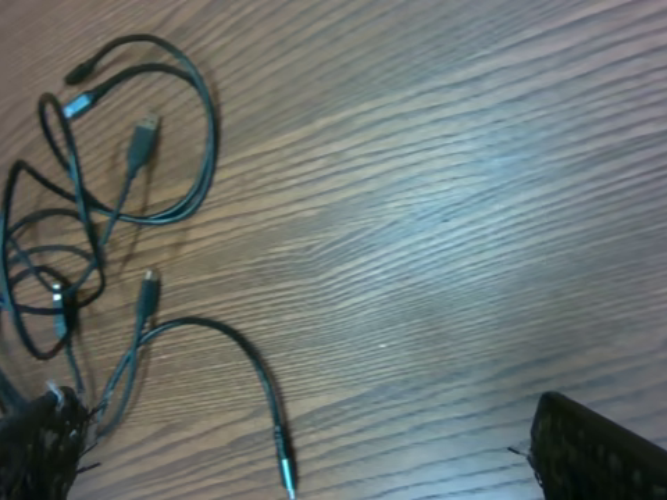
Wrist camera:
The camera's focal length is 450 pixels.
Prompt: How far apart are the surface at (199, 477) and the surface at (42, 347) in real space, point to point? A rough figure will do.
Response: 0.17 m.

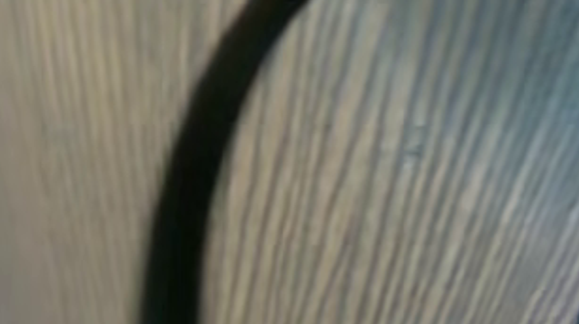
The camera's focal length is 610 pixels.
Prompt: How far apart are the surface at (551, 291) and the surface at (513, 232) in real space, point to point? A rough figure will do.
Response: 0.02 m.

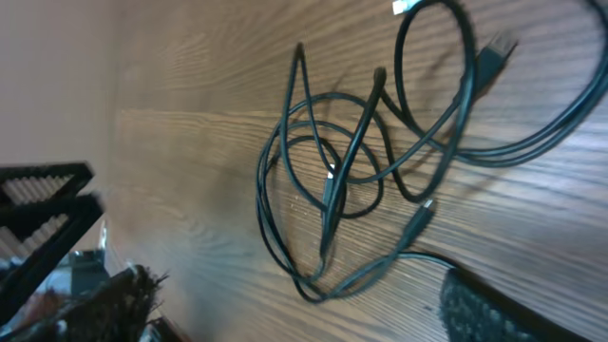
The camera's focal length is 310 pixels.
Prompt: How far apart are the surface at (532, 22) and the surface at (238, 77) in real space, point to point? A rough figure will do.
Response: 0.31 m.

